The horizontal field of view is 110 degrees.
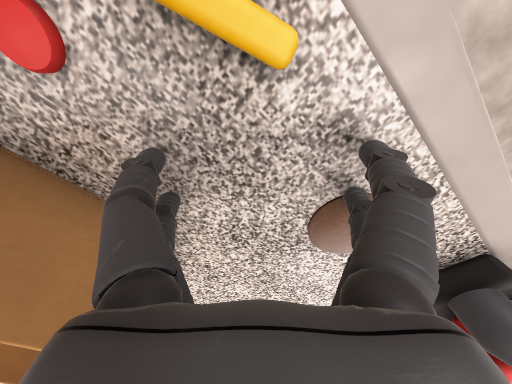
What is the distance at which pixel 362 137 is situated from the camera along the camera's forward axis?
5.03 inches

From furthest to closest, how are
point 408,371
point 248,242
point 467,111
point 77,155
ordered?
point 248,242 → point 77,155 → point 467,111 → point 408,371

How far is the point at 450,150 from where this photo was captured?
0.13 meters

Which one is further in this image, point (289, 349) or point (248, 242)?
point (248, 242)

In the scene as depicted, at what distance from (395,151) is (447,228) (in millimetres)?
146

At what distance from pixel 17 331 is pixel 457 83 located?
27.8cm

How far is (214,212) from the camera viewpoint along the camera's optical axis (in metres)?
0.17

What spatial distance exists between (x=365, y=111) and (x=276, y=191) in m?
0.08

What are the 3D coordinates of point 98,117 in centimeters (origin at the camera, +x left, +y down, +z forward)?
(10.8, -5.1, 12.4)

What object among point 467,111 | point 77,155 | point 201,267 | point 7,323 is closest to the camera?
point 7,323

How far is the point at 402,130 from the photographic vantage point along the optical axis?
12.4cm

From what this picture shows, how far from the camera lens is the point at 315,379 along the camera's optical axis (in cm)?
2.4

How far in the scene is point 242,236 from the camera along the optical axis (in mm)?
189

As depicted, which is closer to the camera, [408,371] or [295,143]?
[408,371]

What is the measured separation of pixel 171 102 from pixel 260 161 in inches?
2.81

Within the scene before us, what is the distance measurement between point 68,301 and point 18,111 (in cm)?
13.1

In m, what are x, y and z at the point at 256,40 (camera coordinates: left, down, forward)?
(0.000, -0.071, 0.085)

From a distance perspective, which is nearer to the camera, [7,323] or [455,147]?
[7,323]

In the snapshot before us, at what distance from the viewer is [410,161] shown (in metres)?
0.14

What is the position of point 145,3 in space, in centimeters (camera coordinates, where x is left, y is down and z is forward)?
(5.6, -9.5, 9.2)

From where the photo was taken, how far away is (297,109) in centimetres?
11.8

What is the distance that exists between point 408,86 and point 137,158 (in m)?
0.17

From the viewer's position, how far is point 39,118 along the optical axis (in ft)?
0.41
